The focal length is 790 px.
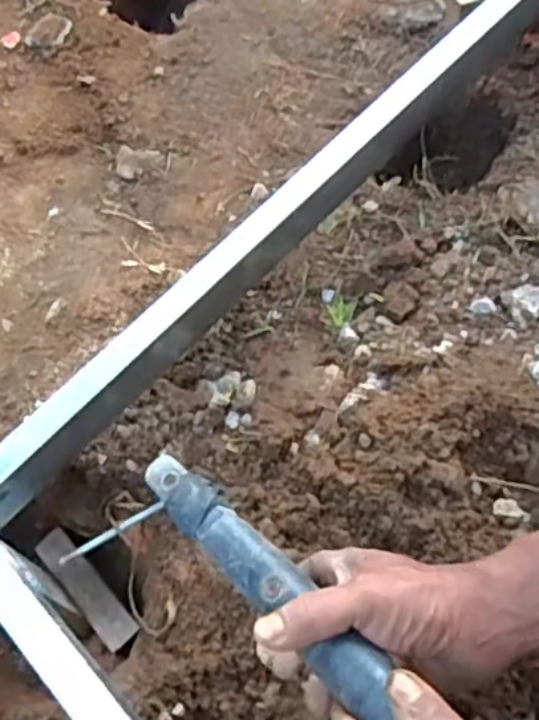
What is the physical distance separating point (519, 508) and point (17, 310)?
51.6 cm

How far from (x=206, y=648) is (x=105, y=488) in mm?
156

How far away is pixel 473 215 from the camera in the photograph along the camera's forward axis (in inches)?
31.87

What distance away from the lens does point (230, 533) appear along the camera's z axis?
52.7 centimetres

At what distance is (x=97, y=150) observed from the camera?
0.923 meters

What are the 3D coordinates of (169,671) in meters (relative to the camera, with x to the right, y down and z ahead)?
(-0.080, 0.235, 0.644)

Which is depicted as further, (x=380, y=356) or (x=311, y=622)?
(x=380, y=356)

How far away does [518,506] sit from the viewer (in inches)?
25.94

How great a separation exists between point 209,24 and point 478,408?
24.71 inches

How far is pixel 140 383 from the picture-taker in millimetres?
742

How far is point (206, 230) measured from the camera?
2.796ft

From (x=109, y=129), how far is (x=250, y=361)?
14.90 inches

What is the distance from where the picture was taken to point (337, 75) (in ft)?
3.112

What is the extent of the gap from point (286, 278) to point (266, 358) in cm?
9.6

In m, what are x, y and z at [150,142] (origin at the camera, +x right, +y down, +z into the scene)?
(-0.144, -0.264, 0.921)

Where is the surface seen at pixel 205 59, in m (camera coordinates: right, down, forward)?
(-0.083, -0.386, 0.969)

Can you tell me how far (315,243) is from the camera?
32.31 inches

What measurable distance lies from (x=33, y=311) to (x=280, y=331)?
0.263 metres

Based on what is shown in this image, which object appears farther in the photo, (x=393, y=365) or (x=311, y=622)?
(x=393, y=365)

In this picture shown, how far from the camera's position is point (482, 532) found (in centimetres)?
62.2
